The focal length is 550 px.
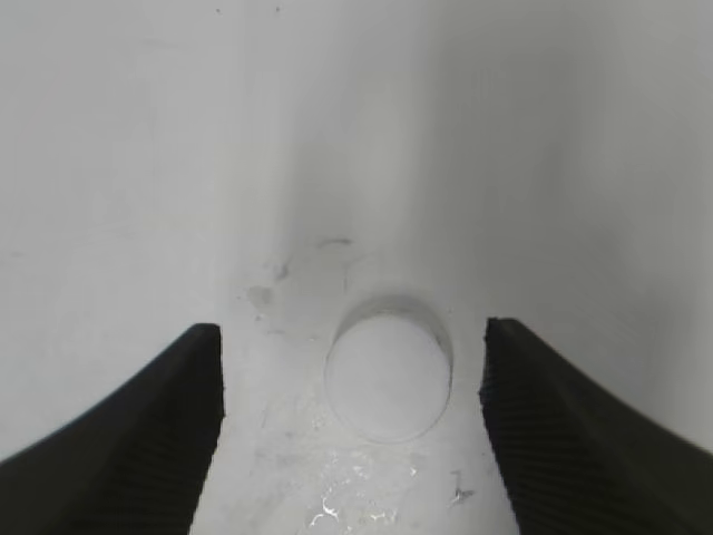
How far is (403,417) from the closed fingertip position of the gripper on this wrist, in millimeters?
58

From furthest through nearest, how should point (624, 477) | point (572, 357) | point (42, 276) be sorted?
point (42, 276), point (572, 357), point (624, 477)

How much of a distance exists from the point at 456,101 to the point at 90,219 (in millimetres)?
130

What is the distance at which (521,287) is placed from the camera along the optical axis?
0.169 meters

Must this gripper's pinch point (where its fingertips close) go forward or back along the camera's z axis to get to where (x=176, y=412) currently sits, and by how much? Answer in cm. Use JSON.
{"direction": "back", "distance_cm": 2.7}

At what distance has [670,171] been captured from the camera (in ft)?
0.530

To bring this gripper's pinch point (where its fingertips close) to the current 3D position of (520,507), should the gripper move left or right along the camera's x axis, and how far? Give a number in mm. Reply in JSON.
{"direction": "right", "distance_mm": 31}

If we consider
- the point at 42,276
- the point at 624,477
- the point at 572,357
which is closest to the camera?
the point at 624,477

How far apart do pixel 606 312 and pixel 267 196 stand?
11.2 cm

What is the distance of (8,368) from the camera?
19.9cm

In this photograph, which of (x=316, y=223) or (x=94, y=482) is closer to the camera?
(x=94, y=482)

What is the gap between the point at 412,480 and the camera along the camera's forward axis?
17.7 cm

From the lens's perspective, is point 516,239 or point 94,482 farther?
point 516,239

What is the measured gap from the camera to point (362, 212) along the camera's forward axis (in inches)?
6.94

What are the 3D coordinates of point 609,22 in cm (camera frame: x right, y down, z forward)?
(7.4, -6.6, 16.2)

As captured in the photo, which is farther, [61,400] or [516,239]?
[61,400]

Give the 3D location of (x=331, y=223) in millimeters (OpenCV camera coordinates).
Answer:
(-9, -8, 178)

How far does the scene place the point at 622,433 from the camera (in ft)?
0.251

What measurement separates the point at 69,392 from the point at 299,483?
8.8cm

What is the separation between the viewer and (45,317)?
19.6cm

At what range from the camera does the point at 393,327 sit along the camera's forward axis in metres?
0.174

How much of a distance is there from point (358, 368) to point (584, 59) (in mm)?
117

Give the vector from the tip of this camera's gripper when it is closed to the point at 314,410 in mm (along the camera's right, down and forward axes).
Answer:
(-13, 29, 60)

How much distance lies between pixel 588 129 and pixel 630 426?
0.110 m

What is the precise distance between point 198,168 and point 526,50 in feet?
0.364

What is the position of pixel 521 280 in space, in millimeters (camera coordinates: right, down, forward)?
(50, 10, 169)

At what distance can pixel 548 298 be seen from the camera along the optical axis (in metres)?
0.168
